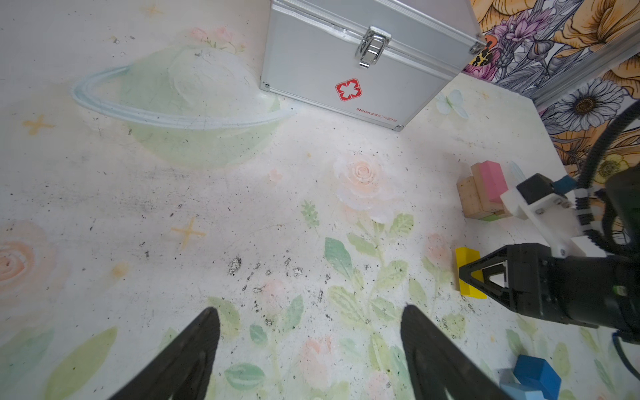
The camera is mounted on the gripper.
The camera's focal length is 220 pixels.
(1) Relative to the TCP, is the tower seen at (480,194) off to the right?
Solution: Yes
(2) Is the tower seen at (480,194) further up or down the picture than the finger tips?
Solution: Up
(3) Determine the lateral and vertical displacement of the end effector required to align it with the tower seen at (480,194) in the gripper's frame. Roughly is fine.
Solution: Right 0.27 metres / down 0.07 metres
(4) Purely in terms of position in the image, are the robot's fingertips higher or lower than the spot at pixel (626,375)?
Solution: Higher
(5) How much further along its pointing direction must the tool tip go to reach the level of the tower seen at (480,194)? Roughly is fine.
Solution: 0.25 metres
